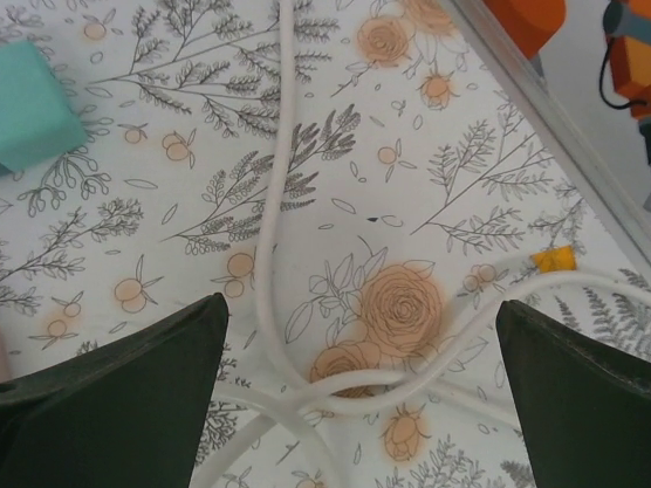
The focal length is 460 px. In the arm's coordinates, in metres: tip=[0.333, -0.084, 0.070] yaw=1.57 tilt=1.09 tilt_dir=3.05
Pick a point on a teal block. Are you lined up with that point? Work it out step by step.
Teal block: at (25, 108)
Where the gripper would land if lowered straight down: (339, 321)
Error right in the image: about -0.126 m
Error up in the image: about 0.078 m
Image right, in the arm's axes = (cos(yaw), sin(yaw)) = (cos(1.57), sin(1.57)) = (0.001, 1.000)
Image up, in the arm's axes = (-sin(yaw), cos(yaw)) = (-1.000, 0.001)
Move = error right * image right + error up * image up = -0.126 * (0.001, 1.000) + 0.078 * (-1.000, 0.001) = (-0.078, -0.126) m
New position = tip + move = (0.333, -0.084) + (-0.078, -0.126) = (0.255, -0.210) m
Length of the move = sqrt((-0.078)^2 + (-0.126)^2) = 0.148 m
Lined up (within 0.02 m)? 0.148 >= 0.02, so no
